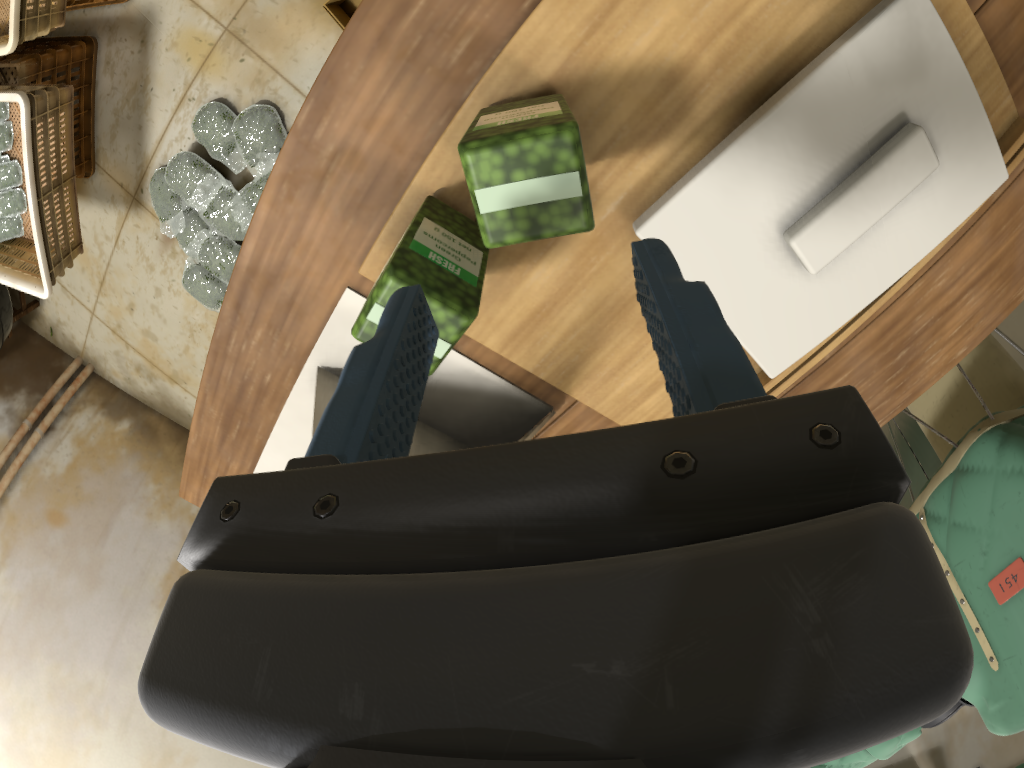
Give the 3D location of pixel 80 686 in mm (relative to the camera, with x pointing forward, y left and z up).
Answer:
(867, 1324, -928)

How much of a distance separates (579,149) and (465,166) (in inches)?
1.71

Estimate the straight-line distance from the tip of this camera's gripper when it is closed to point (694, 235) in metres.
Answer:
0.164

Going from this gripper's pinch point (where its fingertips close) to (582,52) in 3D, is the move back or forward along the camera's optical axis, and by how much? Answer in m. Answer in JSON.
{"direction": "forward", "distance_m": 0.072}

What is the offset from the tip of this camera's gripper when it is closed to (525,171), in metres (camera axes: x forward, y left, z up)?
(0.022, 0.000, 0.050)

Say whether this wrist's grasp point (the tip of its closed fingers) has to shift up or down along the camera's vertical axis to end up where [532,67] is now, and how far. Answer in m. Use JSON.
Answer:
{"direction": "up", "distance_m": 0.144}

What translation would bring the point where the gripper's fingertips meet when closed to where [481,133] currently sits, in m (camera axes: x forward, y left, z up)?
(0.026, 0.018, 0.070)

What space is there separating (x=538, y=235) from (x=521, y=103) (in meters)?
0.094

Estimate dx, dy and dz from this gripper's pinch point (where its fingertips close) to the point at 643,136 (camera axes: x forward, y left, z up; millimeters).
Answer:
(102, -71, 114)

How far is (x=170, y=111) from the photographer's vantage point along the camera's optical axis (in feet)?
2.972

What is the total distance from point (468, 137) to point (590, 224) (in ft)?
0.196

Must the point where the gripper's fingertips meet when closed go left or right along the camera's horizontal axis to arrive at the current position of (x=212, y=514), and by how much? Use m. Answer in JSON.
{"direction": "left", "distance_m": 0.058}

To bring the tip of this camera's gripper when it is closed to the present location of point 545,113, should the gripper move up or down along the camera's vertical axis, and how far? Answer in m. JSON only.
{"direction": "up", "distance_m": 0.085}

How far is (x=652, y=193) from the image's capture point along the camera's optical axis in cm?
27.5

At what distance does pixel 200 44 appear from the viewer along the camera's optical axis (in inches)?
31.63

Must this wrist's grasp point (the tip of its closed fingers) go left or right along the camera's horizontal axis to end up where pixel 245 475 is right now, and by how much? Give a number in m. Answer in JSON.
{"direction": "left", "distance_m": 0.053}

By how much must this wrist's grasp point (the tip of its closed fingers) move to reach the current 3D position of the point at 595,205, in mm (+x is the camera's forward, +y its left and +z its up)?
(133, -46, 79)

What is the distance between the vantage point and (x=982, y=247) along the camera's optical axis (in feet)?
0.884

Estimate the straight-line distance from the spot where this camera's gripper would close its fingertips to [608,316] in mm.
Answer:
196

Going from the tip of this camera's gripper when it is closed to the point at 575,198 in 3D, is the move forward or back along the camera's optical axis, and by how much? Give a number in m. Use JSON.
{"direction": "forward", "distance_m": 0.028}
